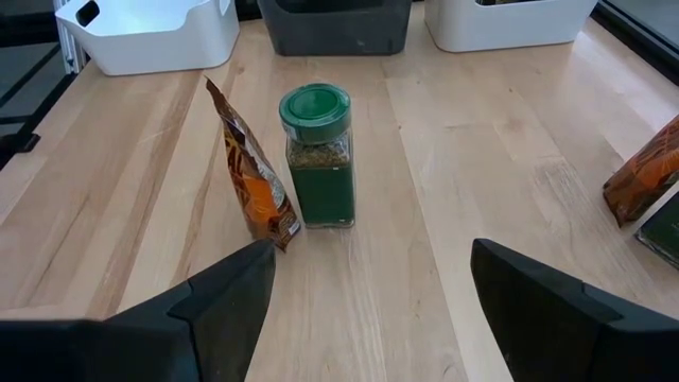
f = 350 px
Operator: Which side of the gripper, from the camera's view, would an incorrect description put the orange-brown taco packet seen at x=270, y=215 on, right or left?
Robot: right
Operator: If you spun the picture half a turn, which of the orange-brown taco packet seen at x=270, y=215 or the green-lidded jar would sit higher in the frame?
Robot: the orange-brown taco packet
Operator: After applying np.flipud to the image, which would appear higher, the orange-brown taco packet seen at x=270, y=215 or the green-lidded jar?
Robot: the orange-brown taco packet
